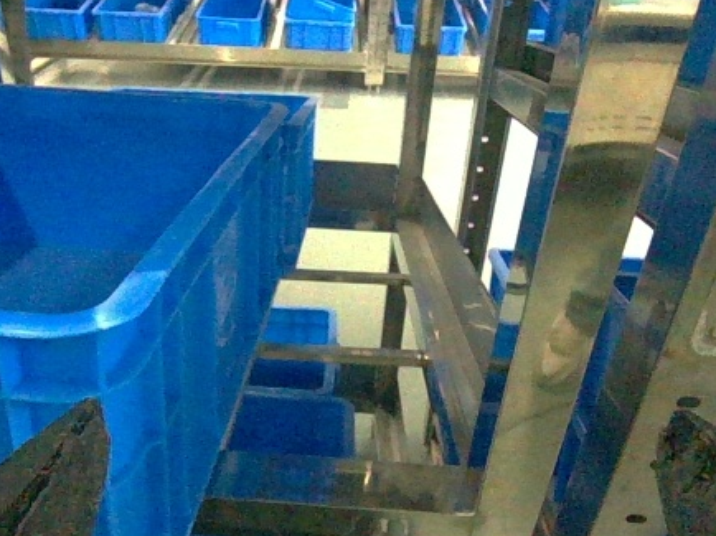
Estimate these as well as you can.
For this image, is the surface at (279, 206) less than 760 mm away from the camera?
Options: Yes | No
Yes
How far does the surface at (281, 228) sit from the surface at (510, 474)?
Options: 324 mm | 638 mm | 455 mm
324 mm
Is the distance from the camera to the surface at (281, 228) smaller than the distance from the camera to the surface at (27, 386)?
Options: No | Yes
No
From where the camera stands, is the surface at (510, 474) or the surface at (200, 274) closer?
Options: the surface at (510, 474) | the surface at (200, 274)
the surface at (200, 274)
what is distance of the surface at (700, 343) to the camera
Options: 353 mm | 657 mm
353 mm
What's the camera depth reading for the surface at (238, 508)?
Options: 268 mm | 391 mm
391 mm
